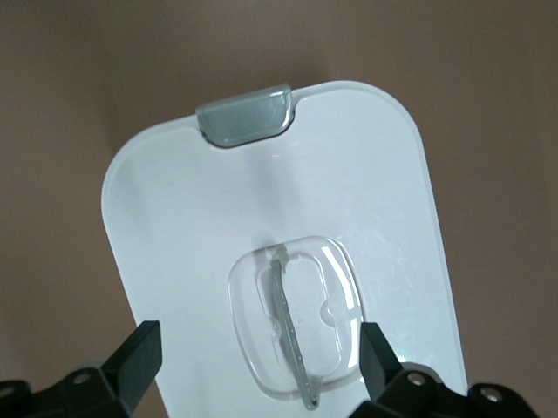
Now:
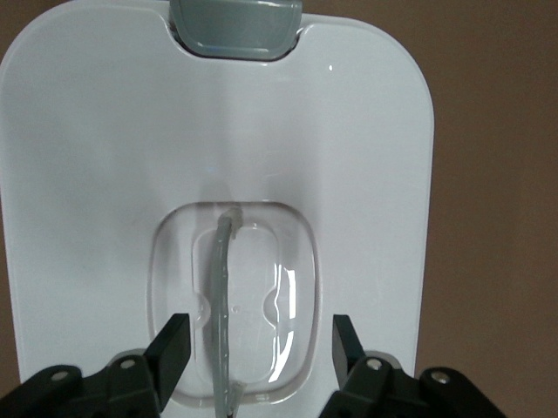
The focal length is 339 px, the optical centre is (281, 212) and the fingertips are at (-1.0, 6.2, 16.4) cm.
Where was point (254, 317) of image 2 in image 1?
[316, 325]
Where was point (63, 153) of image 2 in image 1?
[154, 242]
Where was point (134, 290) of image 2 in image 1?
[223, 324]
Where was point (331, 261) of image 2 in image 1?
[364, 269]
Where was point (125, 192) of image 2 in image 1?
[200, 256]
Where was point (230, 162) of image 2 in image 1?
[269, 216]
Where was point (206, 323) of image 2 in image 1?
[280, 337]
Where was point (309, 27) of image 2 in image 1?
[300, 100]
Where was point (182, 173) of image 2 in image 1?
[236, 233]
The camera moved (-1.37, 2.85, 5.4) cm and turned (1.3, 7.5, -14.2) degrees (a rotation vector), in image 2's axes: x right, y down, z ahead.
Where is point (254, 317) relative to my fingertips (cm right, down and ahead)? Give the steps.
Same point in image 1: (316, 325)
Lens distortion: small
With the camera's turn undone = (316, 325) rotated by (-1.3, -7.5, 14.2) degrees = (242, 333)
Disparity in y = 333 - 317 = 16 px
Pixels from centre = 333 - 212 = 121 px
Depth = (focal length × move down - pixels from centre × move ahead) / disparity = (339 × 2.85 - 121 × 5.4) / 16 = (966.15 - 653.4) / 16 = 312.75 / 16 = 19.5 cm
Right of the camera = (x - centre x) × depth / focal length = (254 - 281) × 19.5 / 339 = -1.6 cm
Down from the camera = (y - centre y) × depth / focal length = (317 - 212) × 19.5 / 339 = 6.0 cm
From the fingertips = (right, down, depth) - fingertips = (-1.6, 6.0, 19.5) - (-1.0, 6.2, 16.4) = (-0.6, -0.2, 3.1) cm
Would the fingertips close on that exact spot? no
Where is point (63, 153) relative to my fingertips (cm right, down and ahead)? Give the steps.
Same point in image 1: (154, 242)
Lens distortion: small
With the camera's turn undone = (154, 242) rotated by (-1.3, -7.5, 14.2) degrees = (96, 212)
Disparity in y = 212 - 153 = 59 px
Pixels from centre = 212 - 212 = 0 px
Depth = (focal length × move down - pixels from centre × move ahead) / disparity = (339 × 2.85 - 0 × 5.4) / 59 = (966.15 - 0) / 59 = 966.15 / 59 = 16.4 cm
Right of the camera ≈ -10.7 cm
Down from the camera ≈ -2.9 cm
From the fingertips = (right, down, depth) - fingertips = (-10.7, -2.9, 16.4) - (-1.0, 6.2, 16.4) = (-9.7, -9.1, 0.0) cm
Would the fingertips close on that exact spot? no
